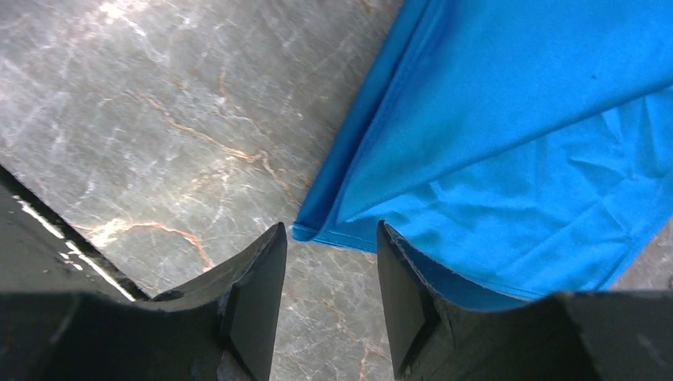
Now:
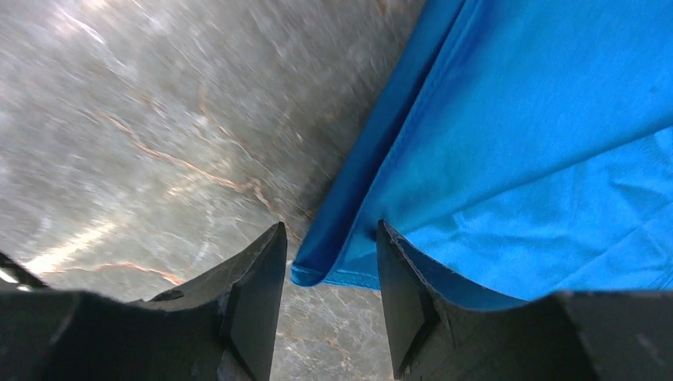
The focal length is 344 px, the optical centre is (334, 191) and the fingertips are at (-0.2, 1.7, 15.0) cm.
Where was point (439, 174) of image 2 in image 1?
[416, 146]
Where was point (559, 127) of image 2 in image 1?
[516, 108]
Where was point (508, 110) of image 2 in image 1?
[472, 93]
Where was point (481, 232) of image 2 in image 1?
[457, 202]
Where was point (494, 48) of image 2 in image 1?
[459, 41]
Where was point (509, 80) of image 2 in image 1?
[472, 68]
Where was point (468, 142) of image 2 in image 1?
[439, 119]
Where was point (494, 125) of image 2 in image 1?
[460, 106]
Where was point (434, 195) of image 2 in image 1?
[412, 165]
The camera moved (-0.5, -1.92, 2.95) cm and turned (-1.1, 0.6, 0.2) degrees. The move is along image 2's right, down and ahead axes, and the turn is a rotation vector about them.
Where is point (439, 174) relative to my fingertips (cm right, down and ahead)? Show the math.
In image 1: (416, 146)
Lens distortion: small
With the camera's turn undone = (416, 146) rotated by (1.1, -0.6, -0.2) degrees = (412, 139)
Shift in y = 139 - 174 = -35 px
Pixels from centre = 139 - 191 = -52 px
Depth = (focal length * move down - pixels from centre * move ahead) / shift = (344 * (-1.92) - (-52) * 2.95) / (-35) = (-660.48 - (-153.4)) / (-35) = -507.08 / (-35) = 14.5 cm
Right of the camera = (x - centre x) * depth / focal length = (439 - 334) * 14.5 / 344 = 4.4 cm
Down from the camera = (y - centre y) * depth / focal length = (174 - 191) * 14.5 / 344 = -0.7 cm
Offset = (right, down, depth) - fingertips = (4.4, -0.7, 14.5) - (-0.2, 1.7, 15.0) = (4.6, -2.4, -0.5) cm
Between the fingers? no
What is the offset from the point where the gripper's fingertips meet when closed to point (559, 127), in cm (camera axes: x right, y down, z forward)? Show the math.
In image 1: (516, 108)
Lens distortion: small
With the camera's turn undone = (516, 108) rotated by (1.1, -0.6, -0.2) degrees = (512, 101)
Shift in x = 512 - 559 = -47 px
Pixels from centre = 512 - 334 = 178 px
Depth = (focal length * move right - pixels from centre * move ahead) / shift = (344 * (-0.5) - 178 * 2.95) / (-47) = (-172 - 525.1) / (-47) = -697.1 / (-47) = 14.8 cm
Right of the camera = (x - centre x) * depth / focal length = (559 - 334) * 14.8 / 344 = 9.7 cm
Down from the camera = (y - centre y) * depth / focal length = (127 - 191) * 14.8 / 344 = -2.8 cm
Offset = (right, down, depth) - fingertips = (9.7, -2.8, 14.8) - (-0.2, 1.7, 15.0) = (9.9, -4.5, -0.2) cm
Between the fingers? no
